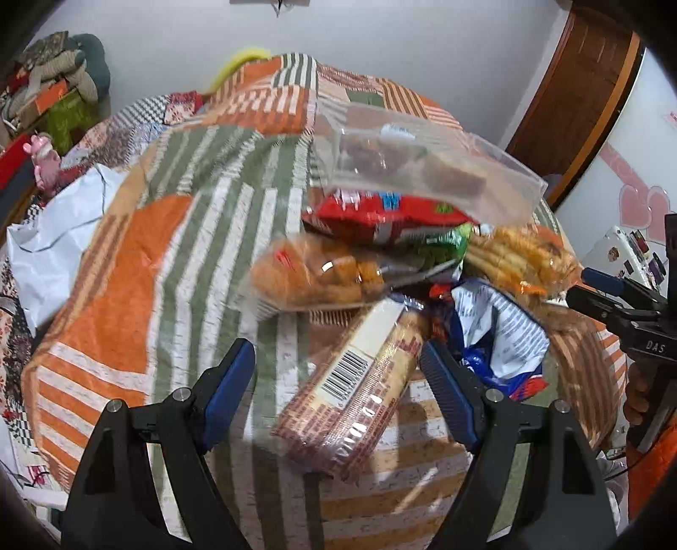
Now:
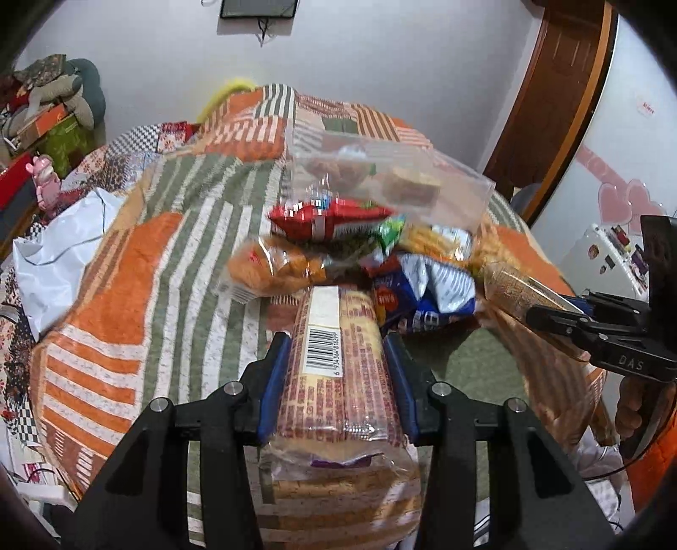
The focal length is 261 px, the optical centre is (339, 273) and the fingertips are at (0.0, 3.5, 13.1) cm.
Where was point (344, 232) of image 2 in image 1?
[411, 238]
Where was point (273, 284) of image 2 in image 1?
[309, 294]
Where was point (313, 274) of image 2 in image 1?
[366, 280]
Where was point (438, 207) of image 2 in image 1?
[482, 201]
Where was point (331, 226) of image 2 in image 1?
[399, 230]
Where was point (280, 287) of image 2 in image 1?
[320, 299]
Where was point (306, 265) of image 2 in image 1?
[356, 268]
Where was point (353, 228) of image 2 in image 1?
[422, 233]
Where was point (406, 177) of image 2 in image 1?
[452, 165]
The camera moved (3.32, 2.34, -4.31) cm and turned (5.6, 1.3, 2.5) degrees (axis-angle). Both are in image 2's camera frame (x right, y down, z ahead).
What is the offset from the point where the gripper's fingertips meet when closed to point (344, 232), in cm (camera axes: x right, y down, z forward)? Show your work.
Match in image 1: (411, 238)
Lens distortion: small
With the camera's turn undone = (411, 238) rotated by (-5.6, -1.3, -2.5) degrees = (403, 261)
Disparity in x = 403 - 344 = 59 px
Pixels from centre = 403 - 339 = 64 px
Depth = (focal length * move right - pixels from centre * move ahead) / disparity = (261 * 3.32 - 64 * (-4.31)) / 59 = (866.52 - (-275.84)) / 59 = 1142.36 / 59 = 19.4 cm
Right of the camera = (x - centre x) * depth / focal length = (344 - 339) * 19.4 / 261 = 0.4 cm
Down from the camera = (y - centre y) * depth / focal length = (232 - 273) * 19.4 / 261 = -3.0 cm
Offset = (right, down, depth) - fingertips = (0.4, -3.0, 19.4) - (0.0, 3.5, 13.1) = (0.4, -6.5, 6.3) cm
Between the fingers? no
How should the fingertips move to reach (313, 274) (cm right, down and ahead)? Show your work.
Match in image 1: (366, 280)
Lens distortion: small
With the camera's turn undone = (366, 280) rotated by (-5.6, -1.3, -2.5) degrees = (361, 305)
Disparity in x = 361 - 313 = 48 px
Pixels from centre = 361 - 339 = 22 px
Depth = (focal length * move right - pixels from centre * move ahead) / disparity = (261 * 3.32 - 22 * (-4.31)) / 48 = (866.52 - (-94.82)) / 48 = 961.34 / 48 = 20.0 cm
Right of the camera = (x - centre x) * depth / focal length = (313 - 339) * 20.0 / 261 = -2.0 cm
Down from the camera = (y - centre y) * depth / focal length = (274 - 273) * 20.0 / 261 = 0.1 cm
Offset = (right, down, depth) - fingertips = (-2.0, 0.1, 20.0) - (0.0, 3.5, 13.1) = (-2.0, -3.4, 6.9) cm
Between the fingers? no
